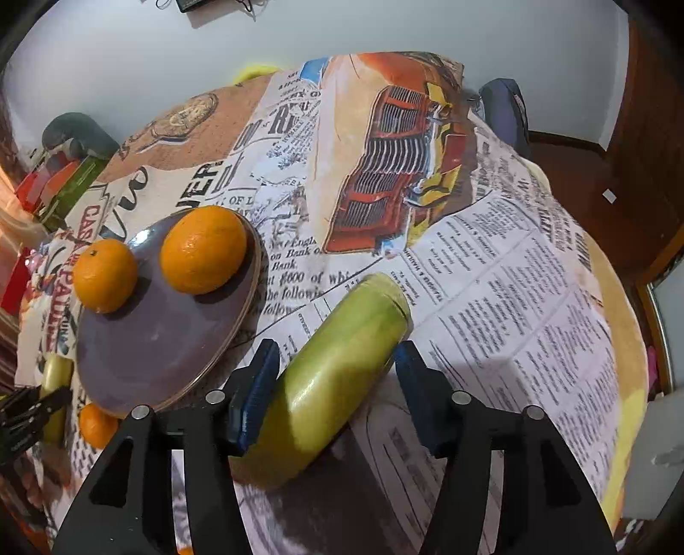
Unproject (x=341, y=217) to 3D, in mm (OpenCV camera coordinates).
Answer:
(5, -46, 183)

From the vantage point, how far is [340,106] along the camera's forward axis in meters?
0.251

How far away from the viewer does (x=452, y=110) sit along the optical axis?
24.4cm

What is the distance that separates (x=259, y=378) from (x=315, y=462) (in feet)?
0.209

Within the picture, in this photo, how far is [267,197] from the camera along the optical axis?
0.219 meters

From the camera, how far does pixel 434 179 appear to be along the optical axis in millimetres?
184

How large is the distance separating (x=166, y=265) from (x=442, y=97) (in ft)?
1.150

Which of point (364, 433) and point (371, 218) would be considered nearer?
point (364, 433)

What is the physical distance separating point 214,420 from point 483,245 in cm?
16.4

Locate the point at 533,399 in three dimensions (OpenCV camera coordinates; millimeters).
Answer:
(103, 61, 98)

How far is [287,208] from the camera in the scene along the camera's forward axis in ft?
0.657

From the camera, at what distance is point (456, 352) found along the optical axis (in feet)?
0.393

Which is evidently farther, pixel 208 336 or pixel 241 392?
pixel 208 336

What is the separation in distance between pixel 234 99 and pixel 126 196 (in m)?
0.242

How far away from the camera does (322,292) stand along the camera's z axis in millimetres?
154

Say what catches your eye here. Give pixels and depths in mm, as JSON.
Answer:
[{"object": "plate", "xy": [157, 341], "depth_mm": 158}, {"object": "red vintage car", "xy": [393, 170], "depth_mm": 197}]

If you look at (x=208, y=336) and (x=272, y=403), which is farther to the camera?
(x=208, y=336)

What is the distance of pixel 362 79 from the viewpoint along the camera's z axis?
0.857 feet
